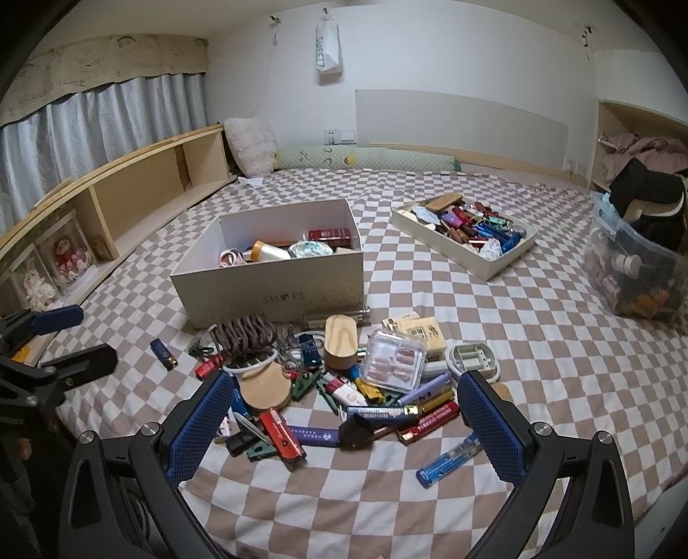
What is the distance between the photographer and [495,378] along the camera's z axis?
28.9 centimetres

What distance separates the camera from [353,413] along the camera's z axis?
0.275m

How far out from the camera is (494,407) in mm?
77

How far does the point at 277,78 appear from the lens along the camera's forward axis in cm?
100.8

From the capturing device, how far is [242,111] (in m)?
1.143

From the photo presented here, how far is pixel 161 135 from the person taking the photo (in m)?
0.877

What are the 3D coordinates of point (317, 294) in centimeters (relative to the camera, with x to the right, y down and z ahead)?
(-4.5, -0.2, 39.7)

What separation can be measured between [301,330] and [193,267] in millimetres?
238

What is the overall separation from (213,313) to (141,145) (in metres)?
1.049

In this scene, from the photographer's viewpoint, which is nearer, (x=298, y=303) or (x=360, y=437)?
(x=360, y=437)

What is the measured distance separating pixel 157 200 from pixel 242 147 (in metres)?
0.457

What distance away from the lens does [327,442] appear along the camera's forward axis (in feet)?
0.841

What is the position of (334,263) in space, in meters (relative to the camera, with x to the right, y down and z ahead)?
(-0.018, -0.045, 0.369)

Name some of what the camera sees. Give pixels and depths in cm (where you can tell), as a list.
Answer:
- clear plastic case (394, 355)
- blue lighter (449, 460): 22.3 cm
- clear storage bin (632, 275)
- small dark lighter (164, 348): 35.9 cm

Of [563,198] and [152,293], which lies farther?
[563,198]

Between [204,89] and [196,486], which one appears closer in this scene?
[196,486]

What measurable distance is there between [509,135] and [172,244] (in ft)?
5.080

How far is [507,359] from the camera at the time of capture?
0.326m
